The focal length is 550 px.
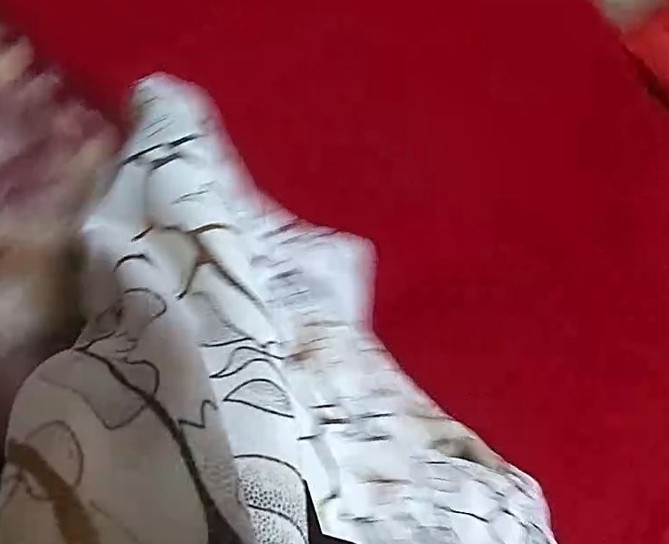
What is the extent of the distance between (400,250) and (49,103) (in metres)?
0.299

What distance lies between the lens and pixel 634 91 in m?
0.562

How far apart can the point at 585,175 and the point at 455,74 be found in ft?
0.567

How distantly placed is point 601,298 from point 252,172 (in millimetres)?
376

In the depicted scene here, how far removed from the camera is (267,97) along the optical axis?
1.454 feet

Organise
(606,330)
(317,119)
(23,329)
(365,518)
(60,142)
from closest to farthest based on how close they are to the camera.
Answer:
(23,329) < (365,518) < (60,142) < (317,119) < (606,330)

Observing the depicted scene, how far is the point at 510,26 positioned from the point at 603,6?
180 millimetres

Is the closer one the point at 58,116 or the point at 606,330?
the point at 58,116

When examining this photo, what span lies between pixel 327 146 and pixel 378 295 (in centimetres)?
13.1

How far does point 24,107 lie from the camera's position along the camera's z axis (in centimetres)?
29.1

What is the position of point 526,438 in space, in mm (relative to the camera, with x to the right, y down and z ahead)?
(191, 150, 486)

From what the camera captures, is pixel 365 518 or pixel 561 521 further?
pixel 561 521

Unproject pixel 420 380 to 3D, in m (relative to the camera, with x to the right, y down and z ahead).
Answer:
(0.075, 0.091, 0.459)

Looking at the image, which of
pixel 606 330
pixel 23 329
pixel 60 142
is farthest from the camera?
pixel 606 330

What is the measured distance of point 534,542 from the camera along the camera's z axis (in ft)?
1.058

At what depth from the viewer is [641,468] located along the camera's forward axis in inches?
20.52

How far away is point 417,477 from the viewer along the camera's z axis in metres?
0.286

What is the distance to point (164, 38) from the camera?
42.3 centimetres

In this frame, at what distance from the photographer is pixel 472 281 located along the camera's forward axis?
486 millimetres

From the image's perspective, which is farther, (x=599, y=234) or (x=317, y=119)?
(x=599, y=234)

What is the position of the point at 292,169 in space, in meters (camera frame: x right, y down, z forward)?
(-0.032, -0.084, 0.442)

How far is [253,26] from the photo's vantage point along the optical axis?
44.9cm

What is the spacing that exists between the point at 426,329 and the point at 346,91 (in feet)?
0.712
